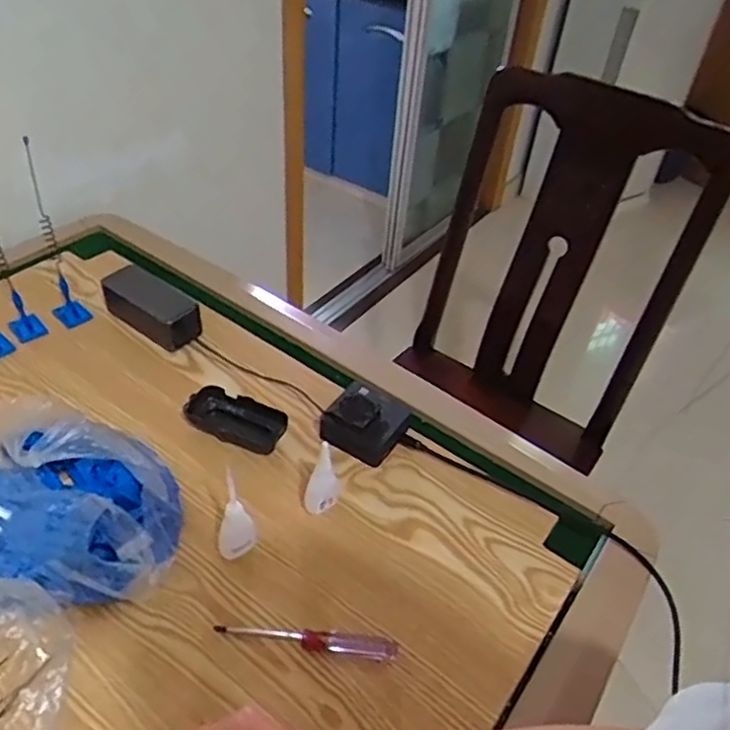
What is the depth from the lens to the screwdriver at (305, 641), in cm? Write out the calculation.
Opposite edges: (213, 628), (399, 651)
Actual size across the view ~ 15.6 cm
Apparent size = sqrt((399 - 213)**2 + (651 - 628)**2) = 187 px
Focal length ~ 650 px
Distance from the camera = focal length * actual size / apparent size = 650 * 15.6 / 187 = 54.2 cm
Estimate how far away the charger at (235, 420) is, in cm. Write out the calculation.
Opposite edges: (186, 402), (282, 436)
Actual size across the view ~ 11.1 cm
Apparent size = sqrt((282 - 186)**2 + (436 - 402)**2) = 102 px
Distance from the camera = focal length * actual size / apparent size = 650 * 11.1 / 102 = 70.7 cm
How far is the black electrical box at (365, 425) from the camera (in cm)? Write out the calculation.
Opposite edges: (330, 404), (398, 442)
Actual size across the view ~ 8.5 cm
Apparent size = sqrt((398 - 330)**2 + (442 - 404)**2) = 78 px
Distance from the camera = focal length * actual size / apparent size = 650 * 8.5 / 78 = 70.8 cm
